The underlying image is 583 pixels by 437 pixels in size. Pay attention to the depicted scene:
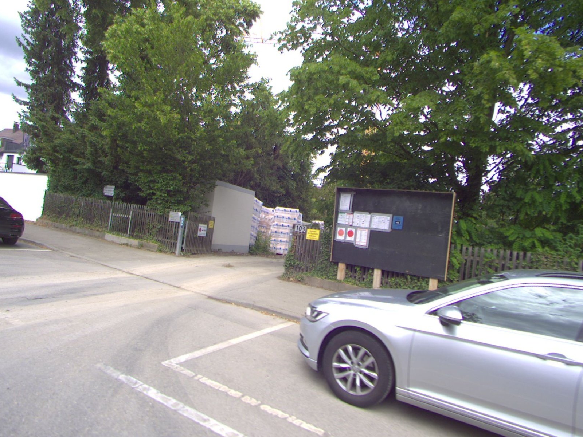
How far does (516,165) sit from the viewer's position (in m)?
8.00

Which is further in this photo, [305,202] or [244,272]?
[305,202]

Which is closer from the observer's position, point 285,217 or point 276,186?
point 285,217

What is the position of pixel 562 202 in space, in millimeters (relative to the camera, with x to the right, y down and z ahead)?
(5084, -288, 6987)

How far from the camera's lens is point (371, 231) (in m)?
8.19

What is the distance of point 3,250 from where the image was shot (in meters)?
8.90

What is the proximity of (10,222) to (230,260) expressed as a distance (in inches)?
242

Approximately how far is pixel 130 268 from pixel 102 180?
7284 mm

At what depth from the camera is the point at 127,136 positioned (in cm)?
1220

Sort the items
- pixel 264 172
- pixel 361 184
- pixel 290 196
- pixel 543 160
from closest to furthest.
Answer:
pixel 543 160, pixel 361 184, pixel 264 172, pixel 290 196

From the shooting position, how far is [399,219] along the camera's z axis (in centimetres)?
791

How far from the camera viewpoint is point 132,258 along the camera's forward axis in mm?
10137

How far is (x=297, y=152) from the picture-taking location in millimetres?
9239

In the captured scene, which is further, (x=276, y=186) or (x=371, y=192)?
(x=276, y=186)

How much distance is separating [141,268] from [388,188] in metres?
6.28

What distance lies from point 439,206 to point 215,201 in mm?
8871

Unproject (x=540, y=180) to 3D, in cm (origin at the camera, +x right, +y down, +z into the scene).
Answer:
(492, -72, 733)

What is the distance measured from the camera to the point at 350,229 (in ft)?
27.7

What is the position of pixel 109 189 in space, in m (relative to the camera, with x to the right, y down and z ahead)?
(-7.14, -1.10, 13.90)

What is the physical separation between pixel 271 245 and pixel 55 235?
10.3 meters

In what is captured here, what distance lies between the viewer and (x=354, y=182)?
10226 millimetres

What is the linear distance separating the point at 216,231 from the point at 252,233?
374 cm

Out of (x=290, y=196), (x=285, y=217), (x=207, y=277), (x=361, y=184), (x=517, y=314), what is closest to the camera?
(x=517, y=314)
